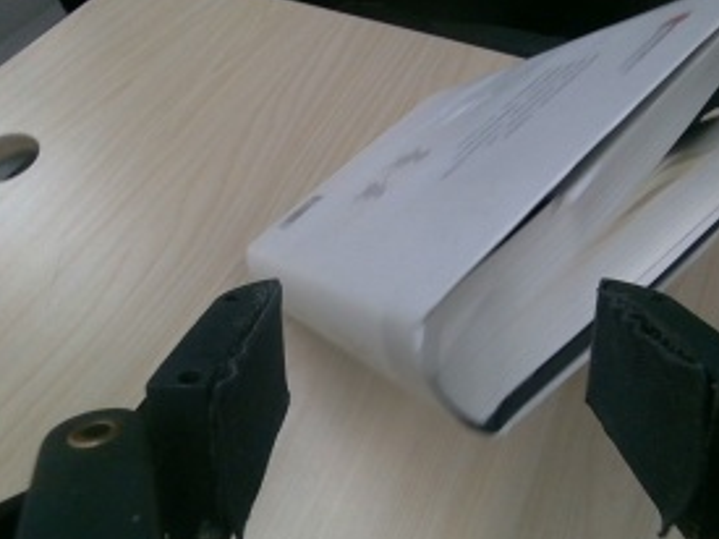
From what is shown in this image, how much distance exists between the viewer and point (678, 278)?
321 millimetres

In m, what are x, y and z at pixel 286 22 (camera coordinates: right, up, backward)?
(-0.062, 0.212, -0.496)

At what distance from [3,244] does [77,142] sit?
9.5cm

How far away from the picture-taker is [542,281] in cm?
16.7

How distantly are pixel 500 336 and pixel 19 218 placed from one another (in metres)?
0.35

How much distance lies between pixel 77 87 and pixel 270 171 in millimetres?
193

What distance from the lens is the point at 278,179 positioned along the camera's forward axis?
0.39 m

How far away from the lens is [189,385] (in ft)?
0.23

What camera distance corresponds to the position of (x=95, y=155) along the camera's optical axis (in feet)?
1.36

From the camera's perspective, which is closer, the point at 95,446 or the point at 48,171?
the point at 95,446

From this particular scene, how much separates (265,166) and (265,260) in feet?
0.38

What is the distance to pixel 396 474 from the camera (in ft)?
0.88

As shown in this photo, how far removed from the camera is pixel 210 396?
0.228ft

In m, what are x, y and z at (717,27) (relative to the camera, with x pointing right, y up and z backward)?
(0.114, 0.077, -0.177)

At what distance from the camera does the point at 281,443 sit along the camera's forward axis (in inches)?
11.09

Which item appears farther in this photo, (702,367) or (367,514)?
(367,514)

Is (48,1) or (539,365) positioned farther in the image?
(48,1)

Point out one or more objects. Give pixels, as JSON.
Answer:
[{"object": "white book", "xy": [484, 168]}]
